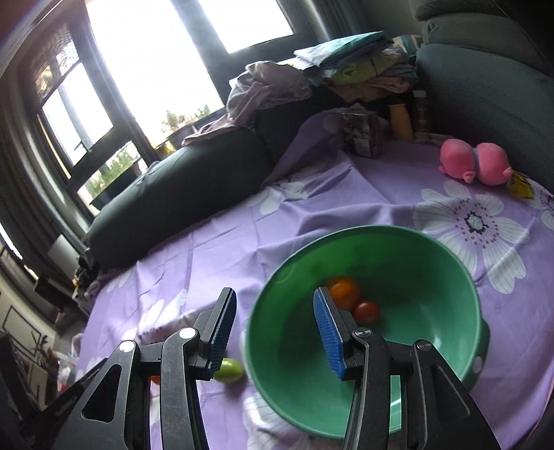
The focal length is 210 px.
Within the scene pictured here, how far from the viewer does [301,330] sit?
231 millimetres

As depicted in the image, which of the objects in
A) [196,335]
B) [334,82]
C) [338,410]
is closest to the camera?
[196,335]

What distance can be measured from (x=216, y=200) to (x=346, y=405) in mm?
565

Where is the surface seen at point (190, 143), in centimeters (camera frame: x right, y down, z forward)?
(-28.0, -30.6, 60.9)

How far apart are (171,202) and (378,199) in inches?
21.48

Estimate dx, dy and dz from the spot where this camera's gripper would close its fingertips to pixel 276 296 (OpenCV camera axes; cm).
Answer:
(-0.1, 2.6, 9.4)

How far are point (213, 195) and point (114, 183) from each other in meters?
1.05

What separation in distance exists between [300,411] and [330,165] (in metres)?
0.51

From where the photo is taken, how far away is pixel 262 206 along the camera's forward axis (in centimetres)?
49.2

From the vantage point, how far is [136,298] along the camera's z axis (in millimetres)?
437

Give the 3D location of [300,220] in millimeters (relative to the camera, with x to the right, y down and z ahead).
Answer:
(42, -30, 369)

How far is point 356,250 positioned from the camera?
235 mm

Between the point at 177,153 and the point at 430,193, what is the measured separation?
70.8 centimetres

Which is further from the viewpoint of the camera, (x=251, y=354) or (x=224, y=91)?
(x=224, y=91)

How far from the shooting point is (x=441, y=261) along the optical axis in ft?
0.51

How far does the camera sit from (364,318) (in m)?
0.20

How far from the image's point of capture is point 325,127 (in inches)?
20.23

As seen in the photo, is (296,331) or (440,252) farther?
(296,331)

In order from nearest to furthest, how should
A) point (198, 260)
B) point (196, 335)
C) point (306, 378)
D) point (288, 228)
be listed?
point (196, 335) < point (306, 378) < point (288, 228) < point (198, 260)

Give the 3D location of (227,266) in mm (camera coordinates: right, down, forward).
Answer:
(-91, 53, 389)

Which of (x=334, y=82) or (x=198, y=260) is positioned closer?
(x=198, y=260)

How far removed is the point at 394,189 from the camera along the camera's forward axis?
1.191ft

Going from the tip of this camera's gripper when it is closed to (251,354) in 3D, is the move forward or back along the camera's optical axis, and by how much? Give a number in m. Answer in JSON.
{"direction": "forward", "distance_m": 0.031}

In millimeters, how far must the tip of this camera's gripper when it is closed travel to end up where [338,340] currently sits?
60

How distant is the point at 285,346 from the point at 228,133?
572 millimetres

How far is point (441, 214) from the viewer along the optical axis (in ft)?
0.88

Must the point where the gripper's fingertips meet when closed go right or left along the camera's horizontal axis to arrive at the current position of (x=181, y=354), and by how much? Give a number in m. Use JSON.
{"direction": "left", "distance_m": 0.035}
